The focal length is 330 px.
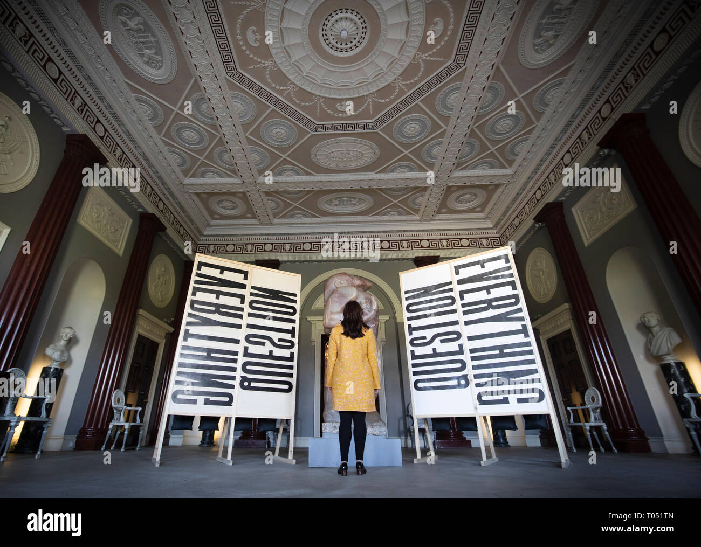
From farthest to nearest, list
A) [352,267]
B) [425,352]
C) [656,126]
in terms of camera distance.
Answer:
1. [352,267]
2. [656,126]
3. [425,352]

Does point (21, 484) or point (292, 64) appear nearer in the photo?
point (21, 484)

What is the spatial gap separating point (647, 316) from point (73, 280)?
30.2ft

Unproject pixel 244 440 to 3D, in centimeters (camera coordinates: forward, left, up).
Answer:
(707, 228, -356)

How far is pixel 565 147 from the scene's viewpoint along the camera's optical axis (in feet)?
20.9

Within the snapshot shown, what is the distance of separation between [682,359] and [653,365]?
0.44 metres

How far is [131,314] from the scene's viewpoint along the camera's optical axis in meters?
6.08

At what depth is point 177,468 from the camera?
110 inches

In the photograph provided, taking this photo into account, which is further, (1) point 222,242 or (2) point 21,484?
(1) point 222,242

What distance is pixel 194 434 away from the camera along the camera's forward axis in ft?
24.3

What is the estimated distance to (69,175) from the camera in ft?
15.7

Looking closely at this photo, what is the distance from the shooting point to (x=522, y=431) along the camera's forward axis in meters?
7.04

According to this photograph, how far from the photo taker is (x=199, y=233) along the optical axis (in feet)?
29.6

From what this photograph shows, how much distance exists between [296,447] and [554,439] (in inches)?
205

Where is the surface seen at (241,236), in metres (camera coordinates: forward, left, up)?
(9.20, 3.02, 1.04)

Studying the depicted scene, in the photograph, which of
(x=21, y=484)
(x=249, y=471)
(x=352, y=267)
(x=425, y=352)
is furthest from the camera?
(x=352, y=267)

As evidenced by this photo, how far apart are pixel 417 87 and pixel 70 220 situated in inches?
233

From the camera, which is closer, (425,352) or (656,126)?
(425,352)

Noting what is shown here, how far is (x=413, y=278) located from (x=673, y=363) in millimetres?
3744

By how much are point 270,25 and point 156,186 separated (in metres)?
4.25

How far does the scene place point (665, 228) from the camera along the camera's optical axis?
414cm

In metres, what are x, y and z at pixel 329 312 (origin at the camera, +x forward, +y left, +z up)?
(3.71, 0.24, -0.44)

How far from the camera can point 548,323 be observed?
22.9 feet
